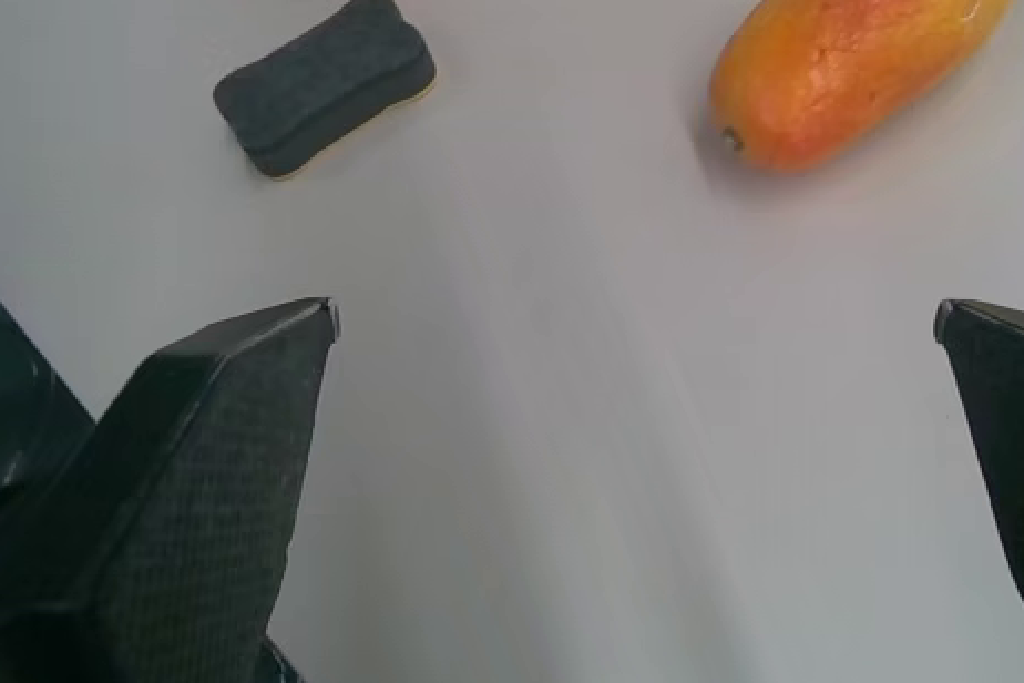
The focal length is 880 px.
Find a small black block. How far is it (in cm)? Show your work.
Location: (362, 60)
Edges: (237, 138), (414, 29)
Apparent size = √((414 − 237)² + (138 − 29)²) = 208 px
True size ≈ 7.0 cm
Distance = focal length × true size / apparent size = 880 × 7.0 / 208 = 29.6 cm
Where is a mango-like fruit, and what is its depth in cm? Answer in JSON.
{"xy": [885, 16], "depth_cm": 24.8}
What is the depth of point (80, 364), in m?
0.292
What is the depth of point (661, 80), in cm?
30.6
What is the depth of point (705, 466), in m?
0.245
